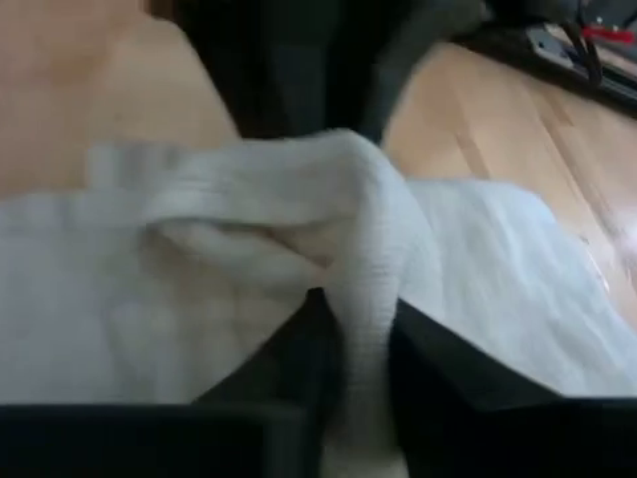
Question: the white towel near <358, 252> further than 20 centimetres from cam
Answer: No.

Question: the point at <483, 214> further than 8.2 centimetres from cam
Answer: Yes.

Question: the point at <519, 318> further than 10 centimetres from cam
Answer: Yes.

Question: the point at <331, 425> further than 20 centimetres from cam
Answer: No.

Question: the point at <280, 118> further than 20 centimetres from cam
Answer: No.

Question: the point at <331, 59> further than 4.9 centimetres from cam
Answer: Yes.

